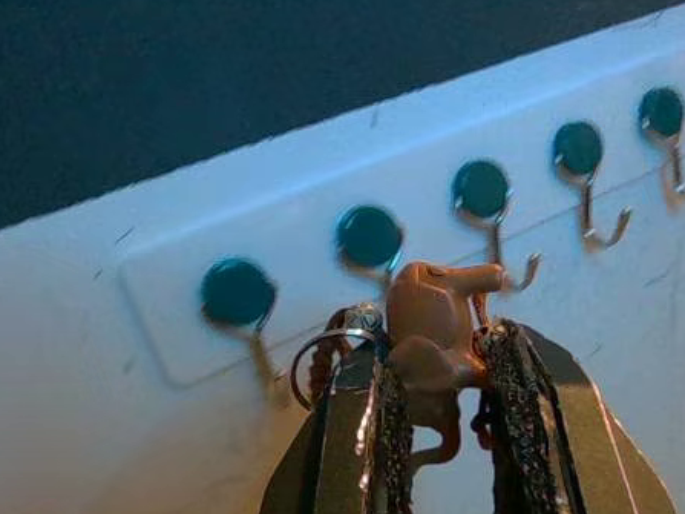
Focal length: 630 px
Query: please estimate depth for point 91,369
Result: 6.2 inches
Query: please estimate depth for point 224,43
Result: 6.2 inches
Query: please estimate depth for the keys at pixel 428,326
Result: 4.1 inches
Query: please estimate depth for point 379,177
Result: 7.0 inches
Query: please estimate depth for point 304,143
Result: 6.6 inches
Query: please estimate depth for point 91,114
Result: 5.9 inches
